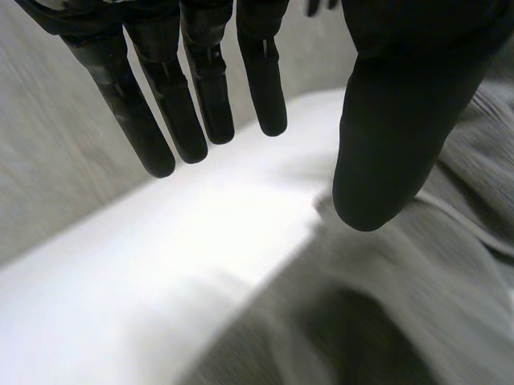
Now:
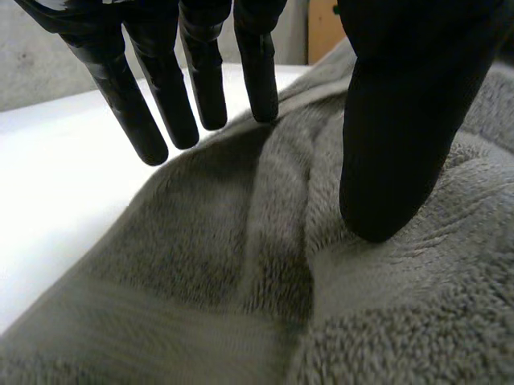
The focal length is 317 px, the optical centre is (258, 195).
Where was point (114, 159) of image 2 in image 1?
[261, 202]
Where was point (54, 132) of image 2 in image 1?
[210, 184]
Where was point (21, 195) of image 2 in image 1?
[215, 234]
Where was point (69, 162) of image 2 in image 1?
[233, 208]
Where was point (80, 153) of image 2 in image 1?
[236, 200]
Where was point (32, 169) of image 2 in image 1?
[212, 215]
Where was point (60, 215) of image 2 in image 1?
[245, 244]
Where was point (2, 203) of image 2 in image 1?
[207, 240]
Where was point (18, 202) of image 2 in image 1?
[216, 238]
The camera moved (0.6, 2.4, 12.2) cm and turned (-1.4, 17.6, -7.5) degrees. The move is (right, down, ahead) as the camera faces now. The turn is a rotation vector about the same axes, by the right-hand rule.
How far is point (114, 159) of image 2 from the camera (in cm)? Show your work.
Match in image 1: (261, 202)
Lens distortion: small
With the camera's turn undone = (261, 202) rotated by (1.4, -17.6, 7.5) degrees = (161, 188)
Shift in x = 161 - 114 = 47 px
Pixels from centre = 161 - 258 = -97 px
Depth = (focal length × move right - pixels from centre × move ahead) / shift = (317 × 0.6 - (-97) × 12.2) / 47 = (190.2 - (-1183.4)) / 47 = 1373.6 / 47 = 29.2 cm
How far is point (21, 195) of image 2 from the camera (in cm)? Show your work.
Match in image 1: (215, 234)
Lens distortion: small
With the camera's turn undone = (215, 234) rotated by (1.4, -17.6, 7.5) degrees = (104, 216)
Shift in x = 104 - 21 = 83 px
Pixels from centre = 104 - 258 = -154 px
Depth = (focal length × move right - pixels from centre × move ahead) / shift = (317 × 0.6 - (-154) × 12.2) / 83 = (190.2 - (-1878.8)) / 83 = 2069 / 83 = 24.9 cm
